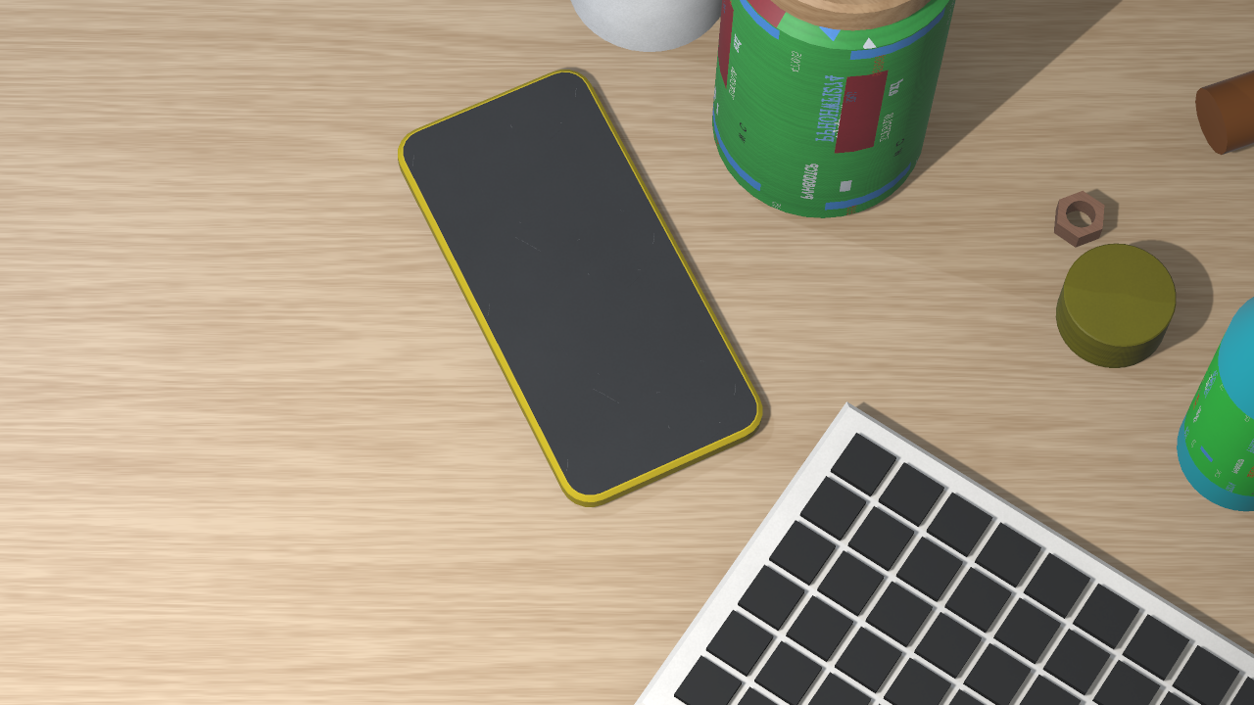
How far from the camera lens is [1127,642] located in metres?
1.03

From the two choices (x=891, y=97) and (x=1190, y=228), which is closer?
(x=891, y=97)

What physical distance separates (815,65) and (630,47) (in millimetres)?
146

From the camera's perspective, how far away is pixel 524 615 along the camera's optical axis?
1046 mm

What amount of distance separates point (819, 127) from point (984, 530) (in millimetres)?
145

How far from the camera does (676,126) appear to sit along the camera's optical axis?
3.669ft

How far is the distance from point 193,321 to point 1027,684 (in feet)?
1.02

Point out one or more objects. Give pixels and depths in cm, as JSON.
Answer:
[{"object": "phone", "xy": [579, 288], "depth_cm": 108.4}, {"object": "nut", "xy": [1082, 206], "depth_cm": 110.3}]

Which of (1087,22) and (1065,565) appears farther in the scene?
(1087,22)

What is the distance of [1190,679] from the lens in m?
1.02

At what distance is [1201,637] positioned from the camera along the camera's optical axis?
3.386ft

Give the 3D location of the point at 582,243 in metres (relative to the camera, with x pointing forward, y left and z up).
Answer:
(1.091, 0.016, 0.038)

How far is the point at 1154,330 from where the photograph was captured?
1068mm

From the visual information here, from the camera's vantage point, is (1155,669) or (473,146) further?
(473,146)

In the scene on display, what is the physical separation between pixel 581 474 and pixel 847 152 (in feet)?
0.46

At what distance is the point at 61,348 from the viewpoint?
108.2cm

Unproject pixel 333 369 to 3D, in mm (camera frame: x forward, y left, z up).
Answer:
(1080, 101, -6)

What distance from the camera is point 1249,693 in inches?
40.23
